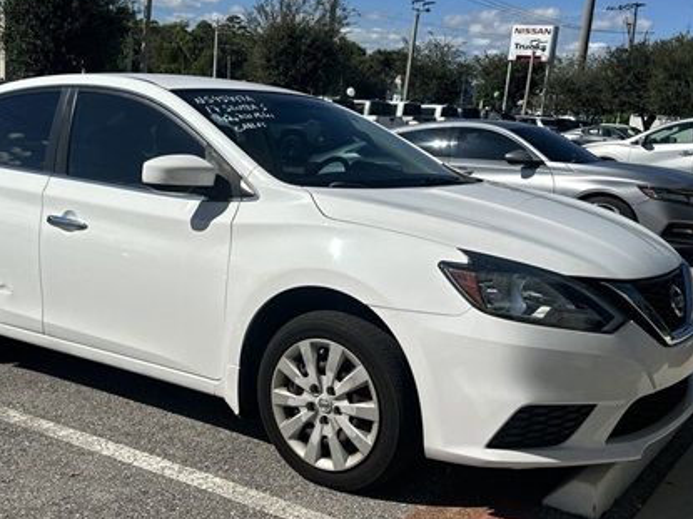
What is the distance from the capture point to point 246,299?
362 centimetres

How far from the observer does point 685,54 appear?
130 ft

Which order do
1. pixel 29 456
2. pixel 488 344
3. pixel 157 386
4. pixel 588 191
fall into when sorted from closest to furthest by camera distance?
pixel 488 344, pixel 29 456, pixel 157 386, pixel 588 191

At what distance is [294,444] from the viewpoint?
3591mm

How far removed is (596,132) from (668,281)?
90.3 ft

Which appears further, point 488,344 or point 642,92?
point 642,92

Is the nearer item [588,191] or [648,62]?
[588,191]

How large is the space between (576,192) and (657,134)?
9.09 m

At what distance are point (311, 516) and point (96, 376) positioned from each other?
6.50ft

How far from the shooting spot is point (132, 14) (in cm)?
2525

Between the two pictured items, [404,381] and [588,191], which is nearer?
[404,381]

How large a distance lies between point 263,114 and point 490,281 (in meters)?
1.56

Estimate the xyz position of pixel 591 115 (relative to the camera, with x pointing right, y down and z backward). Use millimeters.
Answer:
(13177, -7726, -49054)

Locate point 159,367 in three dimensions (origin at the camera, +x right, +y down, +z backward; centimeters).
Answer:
(-84, 49, -391)

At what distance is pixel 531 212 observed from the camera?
12.7 feet

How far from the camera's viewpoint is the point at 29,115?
457 cm

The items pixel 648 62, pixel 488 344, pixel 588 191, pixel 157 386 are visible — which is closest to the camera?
pixel 488 344

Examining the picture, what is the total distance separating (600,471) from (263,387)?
1367 millimetres

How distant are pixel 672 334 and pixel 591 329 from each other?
518 millimetres

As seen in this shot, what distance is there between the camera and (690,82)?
39.3 m

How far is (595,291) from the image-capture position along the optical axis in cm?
329

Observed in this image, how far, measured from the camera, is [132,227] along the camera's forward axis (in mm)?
3934

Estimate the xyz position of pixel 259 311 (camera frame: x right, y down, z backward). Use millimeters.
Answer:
(-356, 212, -3602)
